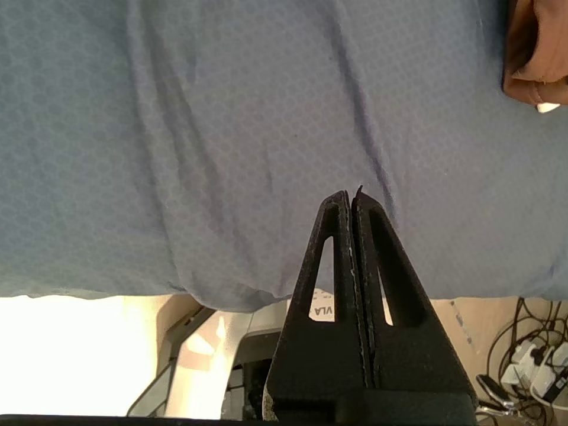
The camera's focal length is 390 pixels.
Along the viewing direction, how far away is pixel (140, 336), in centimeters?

81.1 cm, roughly.

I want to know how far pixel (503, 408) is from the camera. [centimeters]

Its depth is about 112.7 cm.

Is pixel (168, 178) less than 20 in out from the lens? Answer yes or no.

Yes

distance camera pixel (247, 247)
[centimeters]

Its depth is about 25.7 cm.

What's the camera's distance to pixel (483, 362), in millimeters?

1051 mm.

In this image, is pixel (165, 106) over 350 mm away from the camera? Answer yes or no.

No

